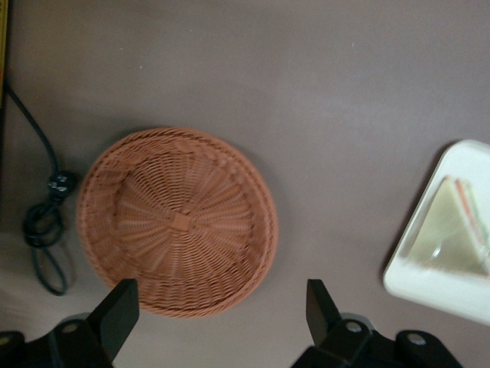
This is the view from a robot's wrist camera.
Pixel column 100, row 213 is 3 cm above the table.
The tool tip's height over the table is 31 cm.
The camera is 45 cm above the table.
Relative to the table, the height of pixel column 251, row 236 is 2 cm.
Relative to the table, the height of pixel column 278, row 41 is 0 cm.
